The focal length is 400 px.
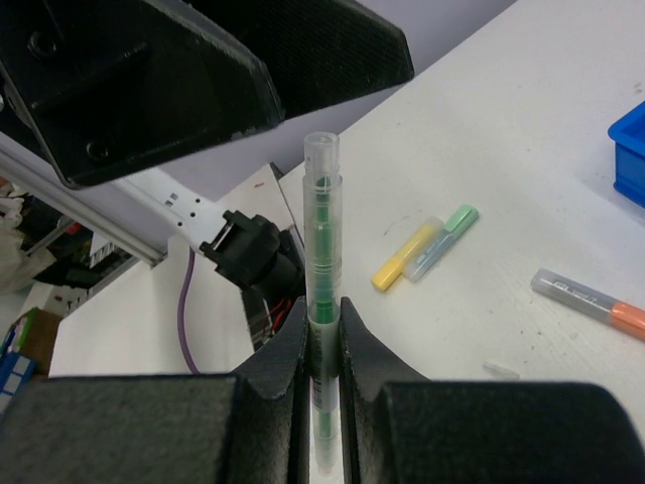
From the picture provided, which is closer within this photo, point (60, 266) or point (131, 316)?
point (131, 316)

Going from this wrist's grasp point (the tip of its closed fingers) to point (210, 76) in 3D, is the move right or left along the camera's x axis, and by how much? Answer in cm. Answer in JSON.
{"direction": "left", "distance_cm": 3.0}

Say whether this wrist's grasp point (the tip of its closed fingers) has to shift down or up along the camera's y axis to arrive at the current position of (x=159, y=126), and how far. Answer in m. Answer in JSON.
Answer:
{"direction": "up", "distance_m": 0.053}

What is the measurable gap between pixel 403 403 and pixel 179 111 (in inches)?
4.13

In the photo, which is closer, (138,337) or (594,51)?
(594,51)

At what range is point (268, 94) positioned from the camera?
0.103 meters

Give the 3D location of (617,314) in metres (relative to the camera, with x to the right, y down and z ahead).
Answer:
(0.251, 0.058, 0.342)

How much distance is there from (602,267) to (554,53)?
347 millimetres

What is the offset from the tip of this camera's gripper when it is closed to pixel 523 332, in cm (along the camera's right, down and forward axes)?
(19.3, 6.5, 24.1)

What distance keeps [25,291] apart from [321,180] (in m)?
3.089

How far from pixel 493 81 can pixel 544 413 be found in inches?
26.02

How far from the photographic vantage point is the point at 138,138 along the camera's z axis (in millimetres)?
117

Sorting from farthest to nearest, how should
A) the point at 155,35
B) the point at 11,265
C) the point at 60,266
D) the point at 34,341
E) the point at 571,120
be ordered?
the point at 34,341, the point at 60,266, the point at 11,265, the point at 571,120, the point at 155,35

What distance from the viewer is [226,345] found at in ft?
1.920

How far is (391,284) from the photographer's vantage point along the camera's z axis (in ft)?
1.631

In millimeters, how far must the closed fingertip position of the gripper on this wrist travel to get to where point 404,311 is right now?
338

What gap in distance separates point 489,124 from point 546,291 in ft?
0.887

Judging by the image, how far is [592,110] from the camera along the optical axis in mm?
480

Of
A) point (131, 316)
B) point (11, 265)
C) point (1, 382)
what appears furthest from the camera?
point (1, 382)

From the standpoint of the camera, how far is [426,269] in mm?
479

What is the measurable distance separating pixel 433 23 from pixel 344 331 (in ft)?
2.423

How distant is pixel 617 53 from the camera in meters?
0.503

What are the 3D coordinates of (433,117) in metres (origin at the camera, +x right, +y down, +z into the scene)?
(0.161, -0.204, 0.617)

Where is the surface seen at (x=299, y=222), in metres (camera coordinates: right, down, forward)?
(-0.050, -0.042, 0.652)

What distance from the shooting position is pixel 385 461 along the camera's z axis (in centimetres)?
3.7

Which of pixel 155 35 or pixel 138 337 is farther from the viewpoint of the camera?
pixel 138 337

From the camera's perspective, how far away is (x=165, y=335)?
2.192ft
